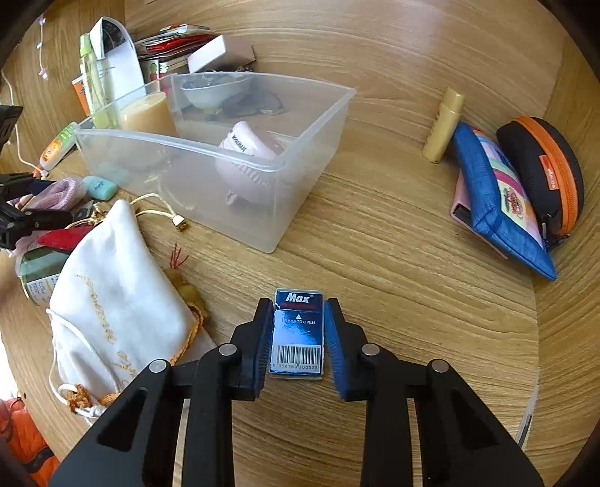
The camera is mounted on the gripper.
(1) Range to the point at x=321, y=108, in cm? Round it. Digits only.
Solution: 20
(2) what's the real distance the point at x=340, y=293 to the white drawstring pouch at x=109, y=295
[cm] Round it. Digits only.
Solution: 13
(3) Give a pixel on a blue Max staple box, and its distance along the optical axis in cm.
Solution: x=297, y=330, 12cm
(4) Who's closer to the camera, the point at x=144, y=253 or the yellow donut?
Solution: can't see any yellow donut
(5) What distance separates the yellow tube at x=444, y=124 from the camera, in cm? Round it. Digits only.
Solution: 20
(6) Estimate the distance between the camera and the point at x=299, y=206. [cm] Round it. Digits only.
Solution: 17
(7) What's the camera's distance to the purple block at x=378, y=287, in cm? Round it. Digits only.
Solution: no purple block in view
